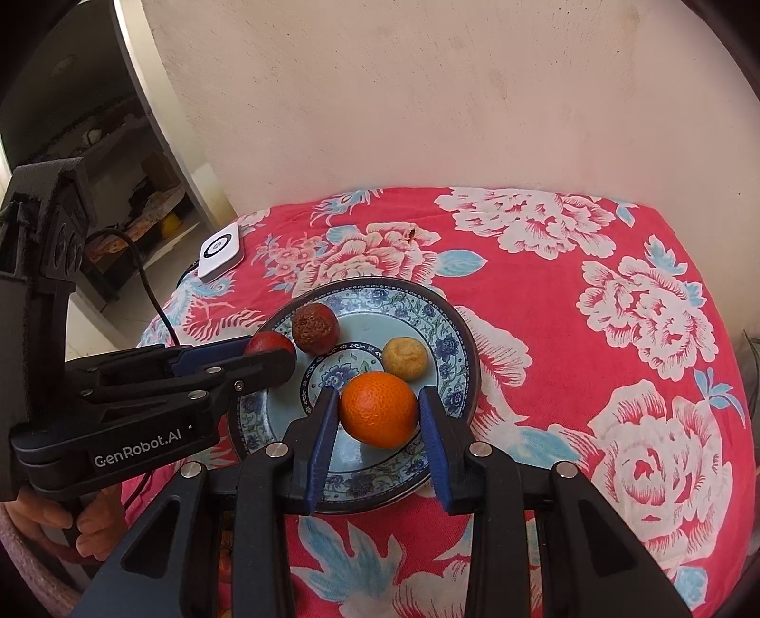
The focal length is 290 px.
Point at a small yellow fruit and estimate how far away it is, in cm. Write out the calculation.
Position in the image: (404, 357)
Opposite edges: (384, 347), (426, 367)
Size in the image = √((426 − 384)² + (367 − 347)²) = 47 px
Physical size ≈ 2.4 cm
Depth = focal length × physical size / size in the image = 290 × 2.4 / 47 = 14.8 cm
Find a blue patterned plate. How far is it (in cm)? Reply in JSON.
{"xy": [375, 310], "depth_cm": 19.1}
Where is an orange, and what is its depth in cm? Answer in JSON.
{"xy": [378, 404], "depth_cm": 10.9}
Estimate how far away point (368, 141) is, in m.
0.262
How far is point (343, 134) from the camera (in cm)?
26.0
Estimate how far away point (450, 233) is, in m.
0.231
